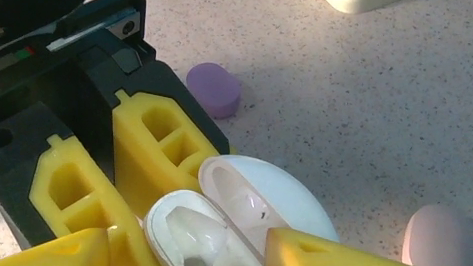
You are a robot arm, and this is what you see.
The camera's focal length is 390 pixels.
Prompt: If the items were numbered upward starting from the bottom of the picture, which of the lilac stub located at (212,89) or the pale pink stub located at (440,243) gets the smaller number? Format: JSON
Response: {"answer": "the pale pink stub"}

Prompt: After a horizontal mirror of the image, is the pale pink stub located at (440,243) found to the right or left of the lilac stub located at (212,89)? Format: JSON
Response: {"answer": "left"}

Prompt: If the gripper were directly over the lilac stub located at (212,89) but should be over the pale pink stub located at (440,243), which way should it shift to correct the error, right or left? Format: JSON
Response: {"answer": "right"}

